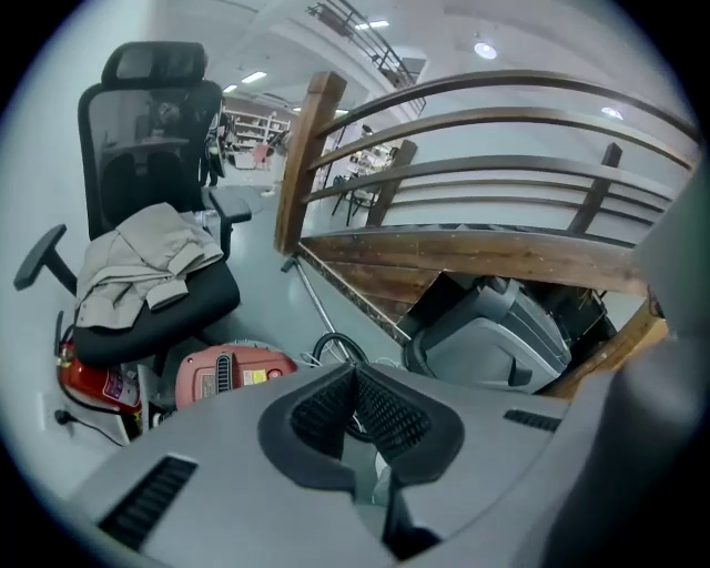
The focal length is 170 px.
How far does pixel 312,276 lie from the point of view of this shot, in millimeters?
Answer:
1296 millimeters.
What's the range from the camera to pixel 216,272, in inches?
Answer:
Around 16.8 inches.
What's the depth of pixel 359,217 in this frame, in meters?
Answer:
2.799 meters, roughly.
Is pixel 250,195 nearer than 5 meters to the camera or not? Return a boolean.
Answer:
True
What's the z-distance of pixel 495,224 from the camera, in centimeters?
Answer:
It's 145.7 centimeters away.
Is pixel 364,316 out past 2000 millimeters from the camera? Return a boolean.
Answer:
False
